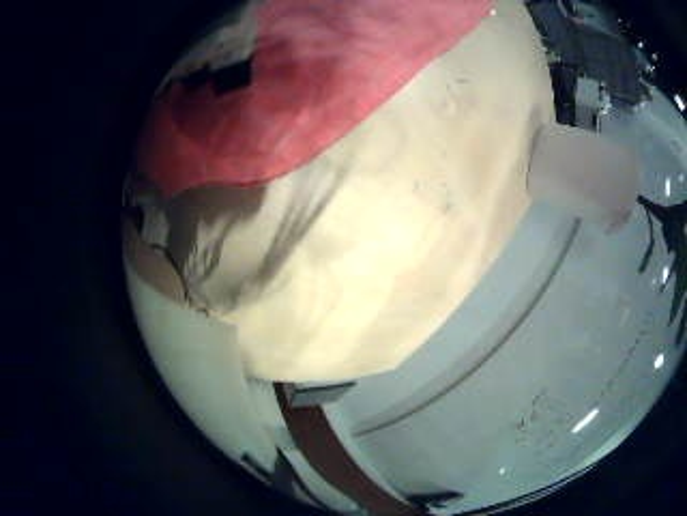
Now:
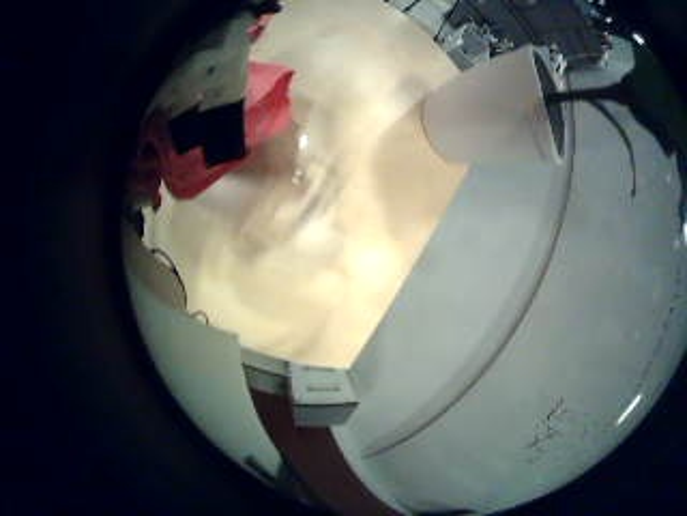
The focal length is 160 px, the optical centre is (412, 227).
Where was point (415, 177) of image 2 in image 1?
[510, 208]
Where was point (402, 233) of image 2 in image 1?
[485, 257]
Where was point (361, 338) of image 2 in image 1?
[416, 345]
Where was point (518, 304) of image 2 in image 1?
[520, 308]
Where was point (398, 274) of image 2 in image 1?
[466, 290]
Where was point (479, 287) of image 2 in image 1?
[489, 288]
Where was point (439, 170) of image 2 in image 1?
[521, 202]
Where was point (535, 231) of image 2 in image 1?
[545, 249]
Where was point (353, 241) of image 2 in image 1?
[456, 269]
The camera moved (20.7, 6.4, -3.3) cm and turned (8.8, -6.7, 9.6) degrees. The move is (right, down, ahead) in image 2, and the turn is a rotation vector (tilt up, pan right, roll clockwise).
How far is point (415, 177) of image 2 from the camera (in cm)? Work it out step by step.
Match in image 1: (510, 208)
Lens distortion: too large to triangulate
Depth by eye ≈ 29.0 cm
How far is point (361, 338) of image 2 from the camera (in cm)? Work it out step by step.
Match in image 1: (416, 345)
Lens distortion: too large to triangulate
Depth by eye ≈ 30.6 cm
